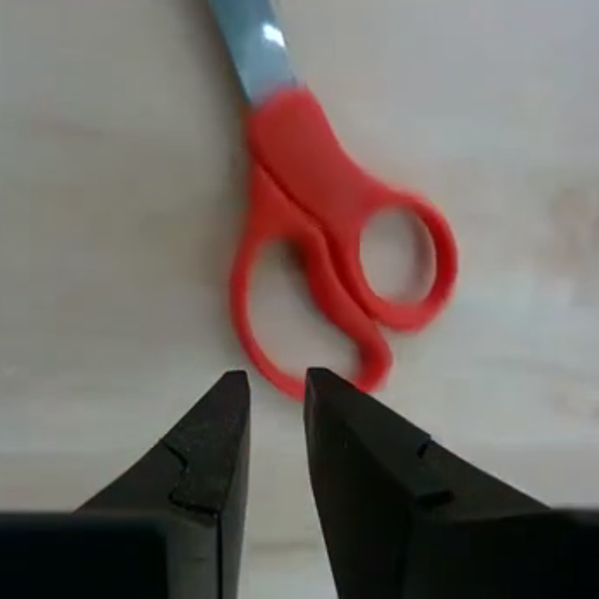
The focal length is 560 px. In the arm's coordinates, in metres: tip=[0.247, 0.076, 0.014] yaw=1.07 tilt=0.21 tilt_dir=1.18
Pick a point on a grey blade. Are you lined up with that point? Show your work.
Grey blade: at (259, 24)
Where the gripper would land: (245, 338)
Offset right in the picture ≈ 0.003 m
Offset up in the picture ≈ 0.070 m
Picture right, in the arm's axes = (cos(yaw), sin(yaw)) = (cos(1.07), sin(1.07)) = (0.480, 0.877)
Picture up, in the arm's axes = (-sin(yaw), cos(yaw)) = (-0.877, 0.480)
Move = offset right × picture right + offset up × picture up = 0.003 × (0.480, 0.877) + 0.070 × (-0.877, 0.480) = (-0.060, 0.036) m
Goal = tip + move = (0.247, 0.076) + (-0.060, 0.036) = (0.187, 0.112) m
Distance to move = √((-0.060)² + 0.036²) = 0.070 m
Lined up (within 0.02 m)? 0.070 ≥ 0.02, so no
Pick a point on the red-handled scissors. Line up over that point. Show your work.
Red-handled scissors: at (315, 197)
Where the gripper would land: (245, 338)
Offset right in the picture ≈ 0.016 m
Offset up in the picture ≈ 0.034 m
Picture right, in the arm's axes = (cos(yaw), sin(yaw)) = (cos(1.07), sin(1.07)) = (0.480, 0.877)
Picture up, in the arm's axes = (-sin(yaw), cos(yaw)) = (-0.877, 0.480)
Move = offset right × picture right + offset up × picture up = 0.016 × (0.480, 0.877) + 0.034 × (-0.877, 0.480) = (-0.022, 0.030) m
Goal = tip + move = (0.247, 0.076) + (-0.022, 0.030) = (0.225, 0.106) m
Distance to move = √((-0.022)² + 0.030²) = 0.037 m
Lined up before moving (within 0.02 m)? 0.037 ≥ 0.02, so no
